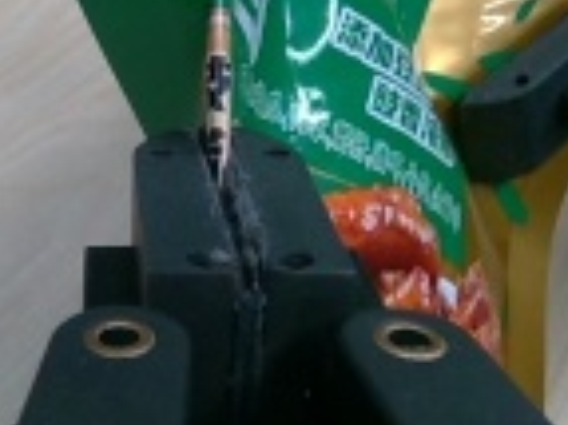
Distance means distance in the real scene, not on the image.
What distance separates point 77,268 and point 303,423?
17.7 centimetres

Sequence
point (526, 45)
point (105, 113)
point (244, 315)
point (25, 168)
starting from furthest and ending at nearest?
point (105, 113) → point (25, 168) → point (526, 45) → point (244, 315)

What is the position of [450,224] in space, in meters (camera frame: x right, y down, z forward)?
(0.028, 0.002, 0.155)

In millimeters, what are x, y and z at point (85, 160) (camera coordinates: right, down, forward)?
(-66, -17, 278)

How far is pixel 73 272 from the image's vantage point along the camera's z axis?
24.8 cm

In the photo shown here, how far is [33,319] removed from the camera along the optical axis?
23.5cm

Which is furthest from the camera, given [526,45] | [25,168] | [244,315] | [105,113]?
[105,113]

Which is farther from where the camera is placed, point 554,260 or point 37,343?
point 554,260

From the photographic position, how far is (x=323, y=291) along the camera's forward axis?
0.268 ft

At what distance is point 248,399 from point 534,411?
0.027 m

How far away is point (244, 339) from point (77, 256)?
0.181m

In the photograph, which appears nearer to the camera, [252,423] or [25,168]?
[252,423]

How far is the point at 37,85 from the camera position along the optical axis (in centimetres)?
29.4

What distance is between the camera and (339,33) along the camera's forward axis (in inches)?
5.52

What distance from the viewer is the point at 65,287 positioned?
244mm

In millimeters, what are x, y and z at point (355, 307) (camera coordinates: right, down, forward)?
(6, 9, 83)

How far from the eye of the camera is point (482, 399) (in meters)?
0.068

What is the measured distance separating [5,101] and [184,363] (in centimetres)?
24.0

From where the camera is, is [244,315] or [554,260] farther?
[554,260]

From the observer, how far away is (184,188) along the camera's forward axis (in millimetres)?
95

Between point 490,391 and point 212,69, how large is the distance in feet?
0.192

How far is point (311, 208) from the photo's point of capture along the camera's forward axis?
0.303 feet

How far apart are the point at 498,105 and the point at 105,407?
5.49 inches
